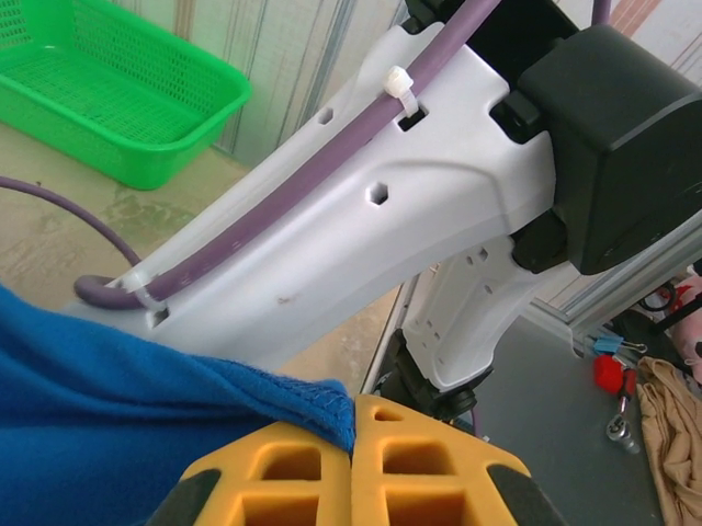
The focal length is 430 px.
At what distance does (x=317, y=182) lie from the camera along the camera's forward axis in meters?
0.13

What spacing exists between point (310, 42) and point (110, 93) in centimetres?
32.3

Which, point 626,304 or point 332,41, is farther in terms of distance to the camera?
point 626,304

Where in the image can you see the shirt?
(111, 416)

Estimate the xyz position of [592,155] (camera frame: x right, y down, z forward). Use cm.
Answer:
(5.8, -2.5, 9.9)

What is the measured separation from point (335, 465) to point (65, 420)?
7.2 cm

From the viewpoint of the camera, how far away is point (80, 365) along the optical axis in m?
0.10

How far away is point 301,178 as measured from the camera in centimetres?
12.6

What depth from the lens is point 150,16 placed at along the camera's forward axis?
2.119 ft

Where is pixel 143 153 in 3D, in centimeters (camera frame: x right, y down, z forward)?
(-23.0, -12.0, 48.0)

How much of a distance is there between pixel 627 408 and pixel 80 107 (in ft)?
2.94

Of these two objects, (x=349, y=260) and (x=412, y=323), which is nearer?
(x=349, y=260)

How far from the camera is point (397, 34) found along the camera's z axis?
13.3 cm

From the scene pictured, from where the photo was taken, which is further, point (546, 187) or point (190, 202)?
point (190, 202)

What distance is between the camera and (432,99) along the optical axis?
121 mm

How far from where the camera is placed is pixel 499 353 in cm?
60.3

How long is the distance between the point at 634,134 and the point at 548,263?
0.09m

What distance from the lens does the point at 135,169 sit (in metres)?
0.51
